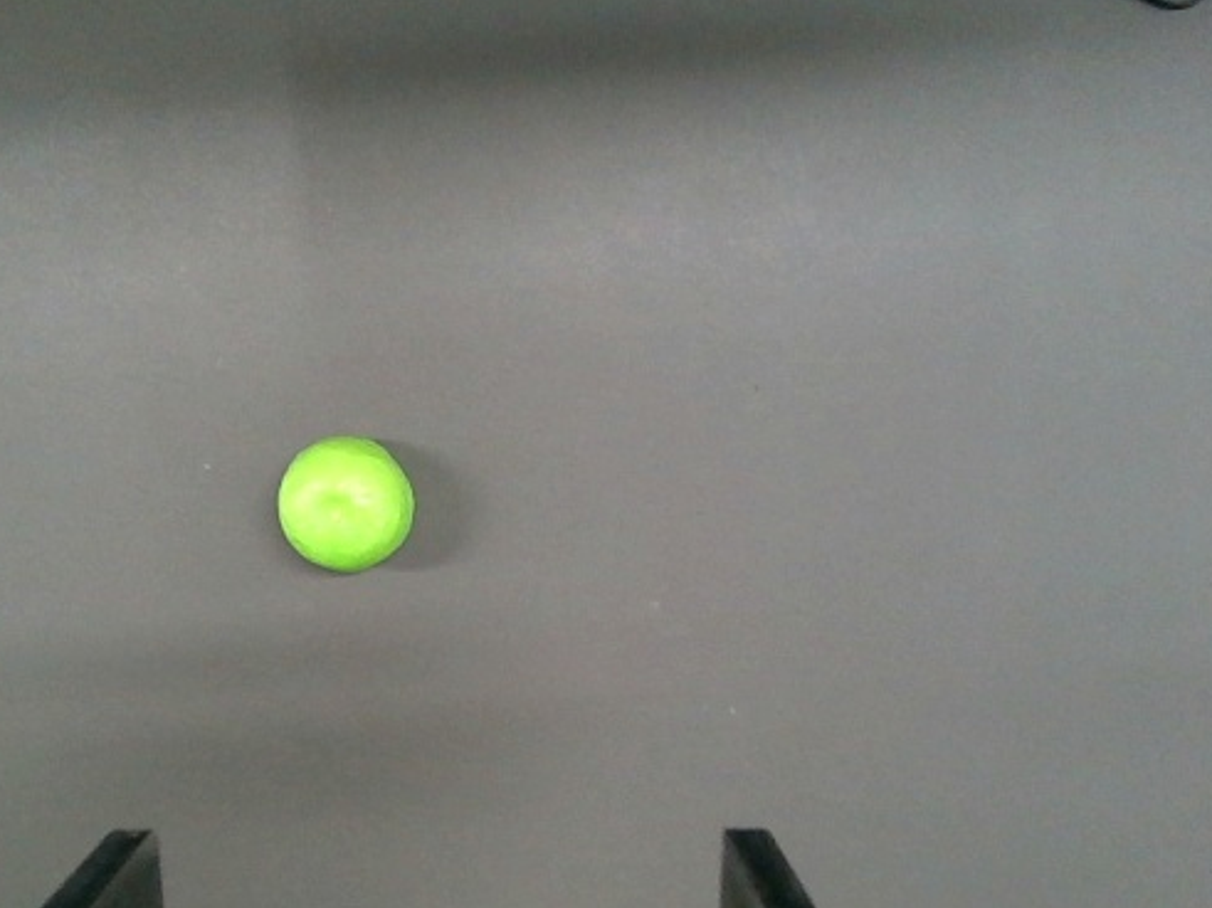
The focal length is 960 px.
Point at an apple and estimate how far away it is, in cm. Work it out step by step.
Position in the image: (349, 507)
Edge pixels: (277, 505), (415, 505)
Size in pixels = 415 - 277 = 138 px
Actual size ~ 7.8 cm
Depth = focal length * actual size / size in pixels = 960 * 7.8 / 138 = 54.3 cm
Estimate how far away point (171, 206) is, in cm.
56.8
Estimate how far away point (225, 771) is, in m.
0.631
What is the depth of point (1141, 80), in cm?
53.9
